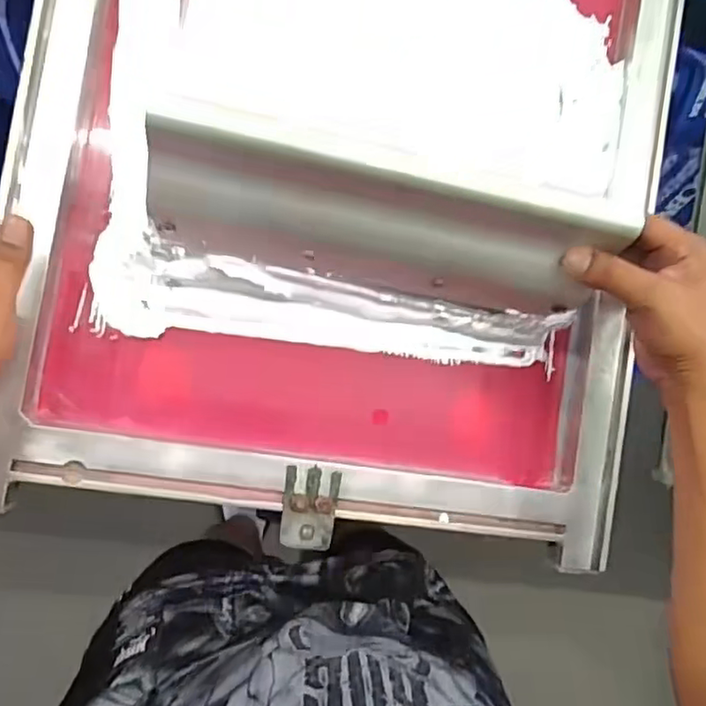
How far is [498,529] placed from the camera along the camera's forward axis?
1.574 feet

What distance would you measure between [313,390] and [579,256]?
21.7 cm

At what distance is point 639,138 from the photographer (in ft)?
1.608

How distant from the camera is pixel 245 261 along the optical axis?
17.02 inches

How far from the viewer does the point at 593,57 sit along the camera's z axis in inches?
19.80

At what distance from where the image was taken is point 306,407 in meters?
0.485

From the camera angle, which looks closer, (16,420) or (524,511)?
(16,420)

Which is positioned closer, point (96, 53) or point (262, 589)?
point (96, 53)

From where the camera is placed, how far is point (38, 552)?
1074 millimetres

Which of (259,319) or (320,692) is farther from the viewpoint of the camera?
(259,319)

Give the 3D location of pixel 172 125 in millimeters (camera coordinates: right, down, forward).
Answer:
(-104, -130, 356)

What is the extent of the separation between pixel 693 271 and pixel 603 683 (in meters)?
0.807

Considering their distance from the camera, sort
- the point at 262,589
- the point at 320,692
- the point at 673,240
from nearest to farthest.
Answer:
1. the point at 320,692
2. the point at 673,240
3. the point at 262,589

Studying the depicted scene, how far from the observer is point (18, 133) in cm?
41.9

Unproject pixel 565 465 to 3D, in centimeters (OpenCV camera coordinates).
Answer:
(17.0, 9.0, 49.8)

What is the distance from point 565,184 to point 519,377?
0.538 ft

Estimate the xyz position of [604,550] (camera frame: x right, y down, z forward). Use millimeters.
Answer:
(197, 154, 486)

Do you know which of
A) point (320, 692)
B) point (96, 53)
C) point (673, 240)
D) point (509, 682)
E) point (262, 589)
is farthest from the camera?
point (509, 682)

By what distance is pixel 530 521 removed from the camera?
1.595ft

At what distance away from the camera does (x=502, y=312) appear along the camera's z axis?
462 mm

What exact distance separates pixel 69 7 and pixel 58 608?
3.244 ft

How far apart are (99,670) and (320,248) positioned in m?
0.361

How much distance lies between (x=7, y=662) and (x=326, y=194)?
0.998 metres
